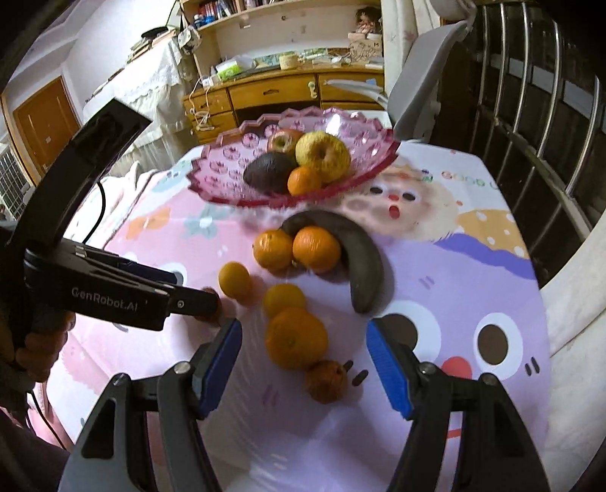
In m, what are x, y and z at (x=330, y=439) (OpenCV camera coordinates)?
(0.020, 0.134, 0.135)

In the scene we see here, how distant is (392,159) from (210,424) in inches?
12.02

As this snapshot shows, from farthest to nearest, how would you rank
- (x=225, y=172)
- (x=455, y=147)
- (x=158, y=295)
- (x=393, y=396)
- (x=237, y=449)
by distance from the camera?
(x=455, y=147) > (x=225, y=172) > (x=237, y=449) > (x=158, y=295) > (x=393, y=396)

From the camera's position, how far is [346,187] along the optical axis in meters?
0.192

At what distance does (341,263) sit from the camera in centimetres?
22.8

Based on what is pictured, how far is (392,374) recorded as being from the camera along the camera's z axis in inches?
3.18

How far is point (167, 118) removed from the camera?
1081 mm

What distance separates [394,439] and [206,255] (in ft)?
0.888

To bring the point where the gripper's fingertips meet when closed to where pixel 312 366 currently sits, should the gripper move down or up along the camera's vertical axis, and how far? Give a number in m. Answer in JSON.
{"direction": "down", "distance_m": 0.039}

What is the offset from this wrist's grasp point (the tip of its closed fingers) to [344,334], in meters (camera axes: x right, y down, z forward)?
(0.033, 0.025, 0.056)

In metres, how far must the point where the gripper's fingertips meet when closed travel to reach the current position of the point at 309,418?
0.086

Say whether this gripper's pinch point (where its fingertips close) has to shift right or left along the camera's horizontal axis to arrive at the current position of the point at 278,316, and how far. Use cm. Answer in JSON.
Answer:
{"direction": "left", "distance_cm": 2.0}

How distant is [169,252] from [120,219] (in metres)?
0.577

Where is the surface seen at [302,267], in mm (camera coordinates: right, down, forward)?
(-2, 7, 232)

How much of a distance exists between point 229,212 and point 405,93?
602 mm

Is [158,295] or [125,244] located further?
[125,244]

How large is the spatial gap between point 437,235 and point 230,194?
25.5 centimetres

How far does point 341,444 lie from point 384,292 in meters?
0.138

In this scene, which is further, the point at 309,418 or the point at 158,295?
the point at 309,418

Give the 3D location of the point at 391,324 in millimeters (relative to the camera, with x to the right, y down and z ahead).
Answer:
(75, 55, 183)

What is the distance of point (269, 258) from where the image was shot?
0.702 ft

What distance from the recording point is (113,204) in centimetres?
67.9

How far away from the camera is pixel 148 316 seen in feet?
0.310

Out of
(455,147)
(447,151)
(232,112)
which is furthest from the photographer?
(232,112)

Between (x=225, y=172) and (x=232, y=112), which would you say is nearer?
(x=225, y=172)

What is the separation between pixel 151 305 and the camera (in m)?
0.095

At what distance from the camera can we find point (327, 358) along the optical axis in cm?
17.5
